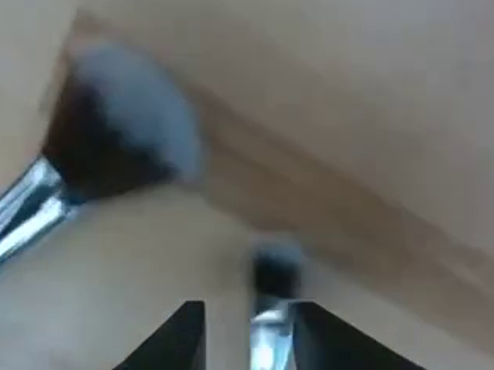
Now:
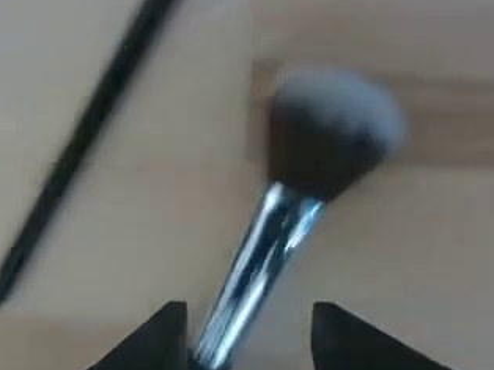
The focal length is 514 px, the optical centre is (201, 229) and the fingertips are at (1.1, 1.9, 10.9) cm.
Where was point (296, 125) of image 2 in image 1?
[85, 106]
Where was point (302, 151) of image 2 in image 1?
[81, 139]
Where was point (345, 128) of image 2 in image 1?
[128, 137]
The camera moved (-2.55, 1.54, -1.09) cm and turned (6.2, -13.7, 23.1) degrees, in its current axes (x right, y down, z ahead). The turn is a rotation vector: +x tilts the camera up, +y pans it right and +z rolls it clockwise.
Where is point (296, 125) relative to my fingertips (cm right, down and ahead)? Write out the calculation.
Same point in image 1: (85, 106)
Lens distortion: small
Corrected for the turn = (85, 106) rotated by (-6.2, 13.7, -23.1) degrees = (182, 194)
Shift in x = 182 - 296 = -114 px
Pixels from centre = 182 - 201 = -19 px
Depth = (focal length * move right - pixels from centre * move ahead) / shift = (514 * (-2.55) - (-19) * (-1.09)) / (-114) = (-1310.7 - 20.71) / (-114) = -1331.41 / (-114) = 11.7 cm
Right of the camera = (x - centre x) * depth / focal length = (296 - 201) * 11.7 / 514 = 2.2 cm
Down from the camera = (y - centre y) * depth / focal length = (125 - 229) * 11.7 / 514 = -2.4 cm
Offset = (right, down, depth) - fingertips = (2.2, -2.4, 11.7) - (1.1, 1.9, 10.9) = (1.1, -4.3, 0.8) cm
Between the fingers? no
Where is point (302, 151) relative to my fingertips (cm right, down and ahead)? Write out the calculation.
Same point in image 1: (81, 139)
Lens distortion: small
Corrected for the turn = (81, 139) rotated by (-6.2, 13.7, -23.1) degrees = (190, 224)
Shift in x = 190 - 302 = -112 px
Pixels from centre = 190 - 201 = -11 px
Depth = (focal length * move right - pixels from centre * move ahead) / shift = (514 * (-2.55) - (-11) * (-1.09)) / (-112) = (-1310.7 - 11.99) / (-112) = -1322.69 / (-112) = 11.8 cm
Right of the camera = (x - centre x) * depth / focal length = (302 - 201) * 11.8 / 514 = 2.3 cm
Down from the camera = (y - centre y) * depth / focal length = (151 - 229) * 11.8 / 514 = -1.8 cm
Offset = (right, down, depth) - fingertips = (2.3, -1.8, 11.8) - (1.1, 1.9, 10.9) = (1.2, -3.7, 0.9) cm
Between the fingers? no
